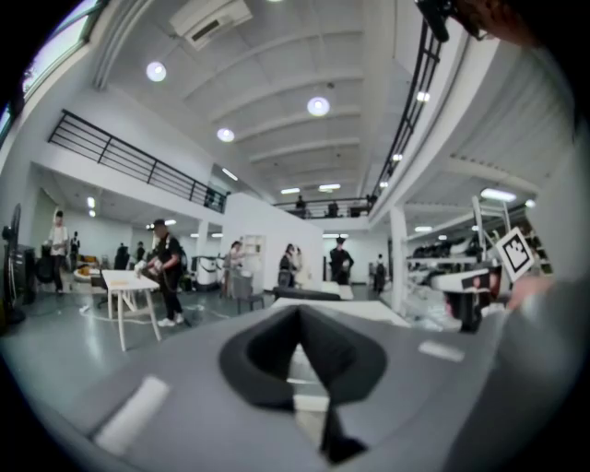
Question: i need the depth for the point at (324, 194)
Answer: Roughly 899 cm.

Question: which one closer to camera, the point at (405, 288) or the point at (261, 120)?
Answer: The point at (405, 288).

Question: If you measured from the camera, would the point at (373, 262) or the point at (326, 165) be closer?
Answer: The point at (373, 262).

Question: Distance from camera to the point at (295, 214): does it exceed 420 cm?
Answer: Yes.

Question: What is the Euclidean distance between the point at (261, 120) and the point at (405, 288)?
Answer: Roughly 690 cm.

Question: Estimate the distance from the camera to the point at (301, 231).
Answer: Roughly 422 cm.

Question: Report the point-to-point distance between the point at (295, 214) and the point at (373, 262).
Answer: Roughly 395 cm.

